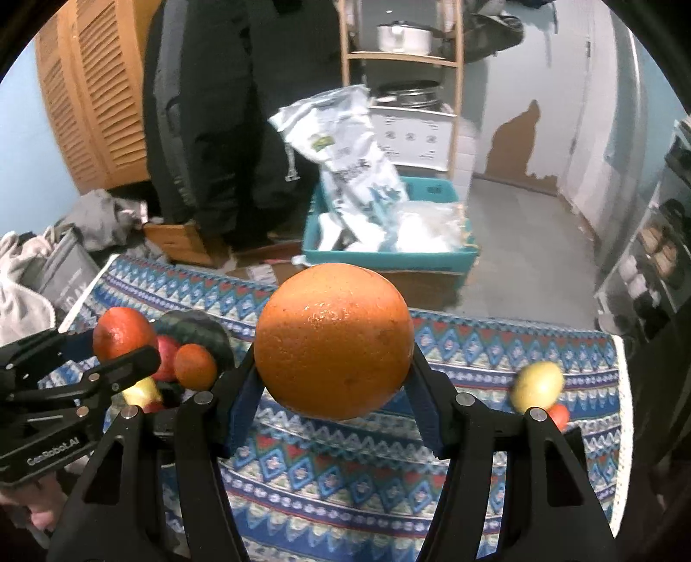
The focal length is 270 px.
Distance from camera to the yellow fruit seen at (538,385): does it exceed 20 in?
nope

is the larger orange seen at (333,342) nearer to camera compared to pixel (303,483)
yep

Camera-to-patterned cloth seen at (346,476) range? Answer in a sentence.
The patterned cloth seen at (346,476) has a depth from the camera of 9.7 in.

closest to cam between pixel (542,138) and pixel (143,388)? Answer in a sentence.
Checking pixel (542,138) against pixel (143,388), the one with less depth is pixel (143,388).

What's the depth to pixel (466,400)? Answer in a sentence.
Pixel (466,400) is at a depth of 2.7 in.

